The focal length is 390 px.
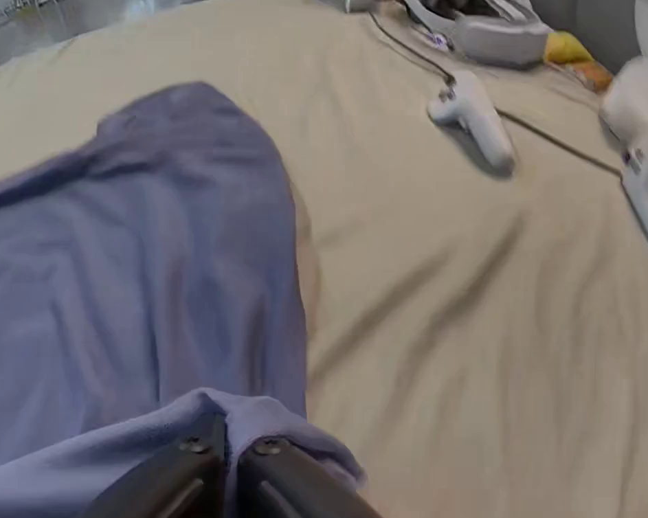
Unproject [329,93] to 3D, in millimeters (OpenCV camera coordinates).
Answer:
(13, -197, 442)

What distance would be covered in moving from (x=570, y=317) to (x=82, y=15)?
4314 millimetres

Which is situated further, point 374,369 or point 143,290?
point 143,290

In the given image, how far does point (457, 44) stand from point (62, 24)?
13.249 feet

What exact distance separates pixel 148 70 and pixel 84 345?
47.1 cm

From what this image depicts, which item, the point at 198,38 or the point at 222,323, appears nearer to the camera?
the point at 222,323

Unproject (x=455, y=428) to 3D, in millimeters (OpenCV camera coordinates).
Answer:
(82, 99, 215)

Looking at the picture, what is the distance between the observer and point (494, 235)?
1.003ft

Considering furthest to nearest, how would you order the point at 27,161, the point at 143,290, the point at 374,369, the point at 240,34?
1. the point at 240,34
2. the point at 27,161
3. the point at 143,290
4. the point at 374,369

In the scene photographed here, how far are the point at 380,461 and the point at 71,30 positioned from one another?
3.86 m

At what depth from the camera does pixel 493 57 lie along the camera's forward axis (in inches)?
19.13

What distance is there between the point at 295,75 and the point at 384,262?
314mm

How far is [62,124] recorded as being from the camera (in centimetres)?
43.5

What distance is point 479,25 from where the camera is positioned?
461 millimetres

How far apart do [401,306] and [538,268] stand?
12.2 cm

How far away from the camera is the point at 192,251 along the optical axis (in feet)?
0.96

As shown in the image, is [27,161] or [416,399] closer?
[416,399]

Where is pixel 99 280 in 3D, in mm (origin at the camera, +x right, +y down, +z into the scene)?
(-176, 18, 274)

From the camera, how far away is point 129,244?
29.7cm

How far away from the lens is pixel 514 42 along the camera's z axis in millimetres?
461

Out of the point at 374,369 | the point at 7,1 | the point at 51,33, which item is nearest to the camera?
the point at 374,369

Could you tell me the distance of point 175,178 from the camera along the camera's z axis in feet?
1.13

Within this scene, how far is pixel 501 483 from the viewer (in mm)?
193
